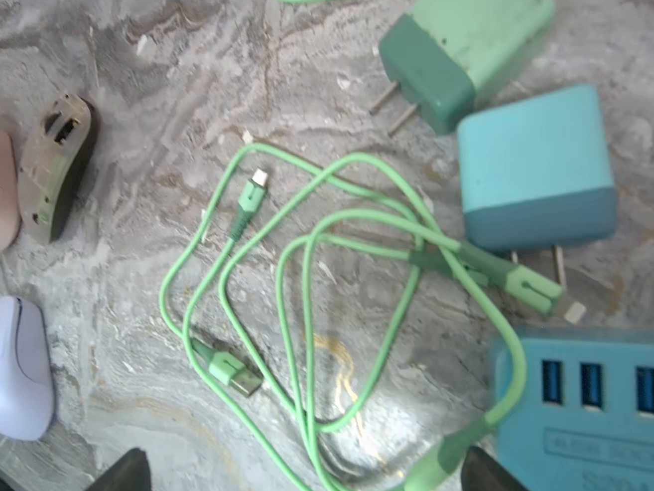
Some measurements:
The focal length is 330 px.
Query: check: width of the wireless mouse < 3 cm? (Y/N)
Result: N.
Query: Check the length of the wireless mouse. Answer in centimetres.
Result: 11.1
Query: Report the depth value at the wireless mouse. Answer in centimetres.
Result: 24.5
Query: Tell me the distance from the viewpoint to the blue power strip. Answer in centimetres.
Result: 9.5
